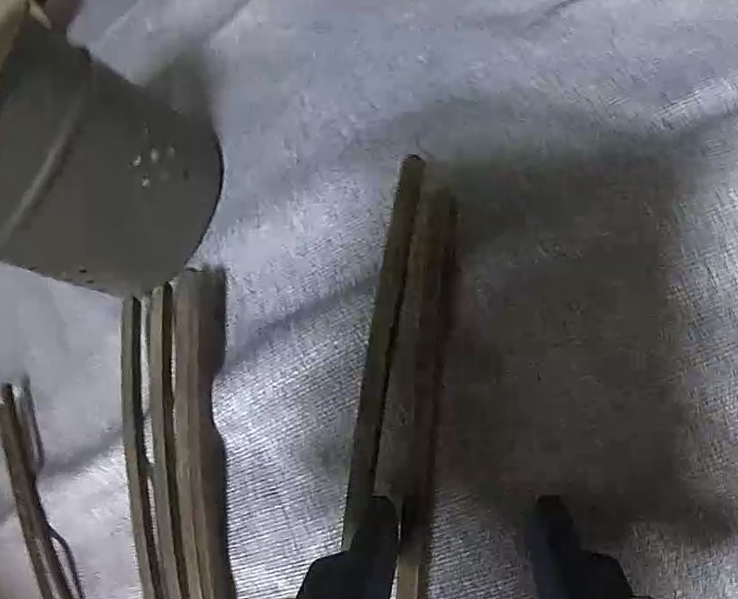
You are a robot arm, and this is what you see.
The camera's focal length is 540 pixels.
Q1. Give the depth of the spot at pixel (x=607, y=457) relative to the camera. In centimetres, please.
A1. Approx. 12.0cm.

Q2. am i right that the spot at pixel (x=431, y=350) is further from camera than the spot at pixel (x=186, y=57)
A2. No.

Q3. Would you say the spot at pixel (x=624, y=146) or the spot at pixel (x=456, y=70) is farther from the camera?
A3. The spot at pixel (x=456, y=70).

